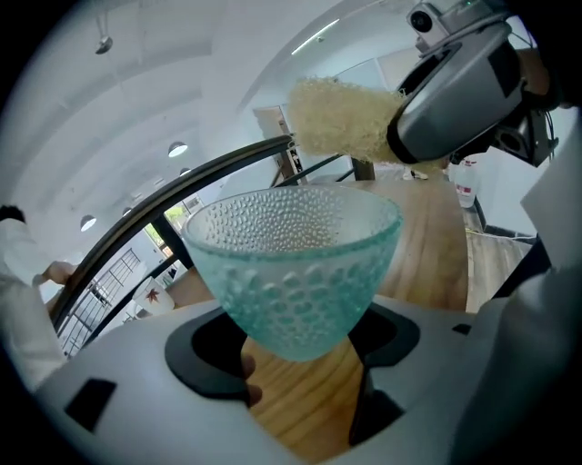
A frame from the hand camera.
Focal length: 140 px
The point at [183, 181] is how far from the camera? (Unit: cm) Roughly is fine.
40 centimetres
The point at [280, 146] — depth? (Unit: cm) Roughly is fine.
63 centimetres
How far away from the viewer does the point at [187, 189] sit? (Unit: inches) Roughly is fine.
16 inches
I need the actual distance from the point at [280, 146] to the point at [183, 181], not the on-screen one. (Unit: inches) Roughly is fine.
18 inches
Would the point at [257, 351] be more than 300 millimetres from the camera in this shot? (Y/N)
N
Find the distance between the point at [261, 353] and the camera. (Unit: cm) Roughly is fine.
14 centimetres
